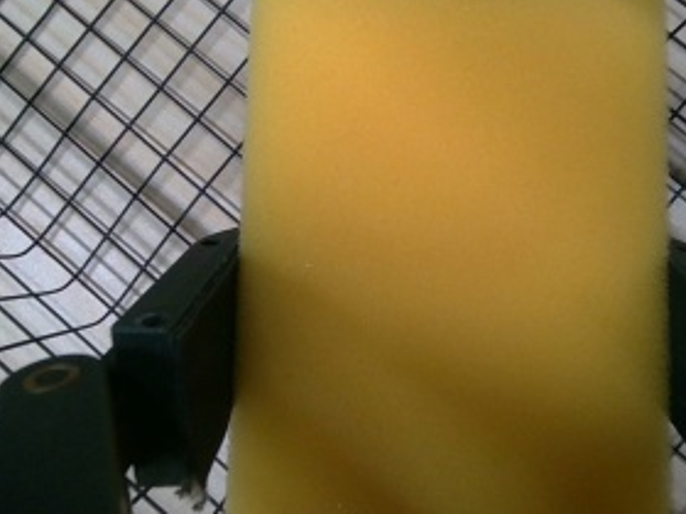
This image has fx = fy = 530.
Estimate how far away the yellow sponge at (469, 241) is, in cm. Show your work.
Real span ≈ 6.6 cm
Endpoints: (243, 241), (665, 241)
Span in pixels = 665 - 243 = 422 px
Distance = focal length × real span / span in pixels = 530 × 6.6 / 422 = 8.3 cm
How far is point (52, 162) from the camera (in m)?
0.14
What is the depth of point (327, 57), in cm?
8.3
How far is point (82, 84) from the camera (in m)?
0.14
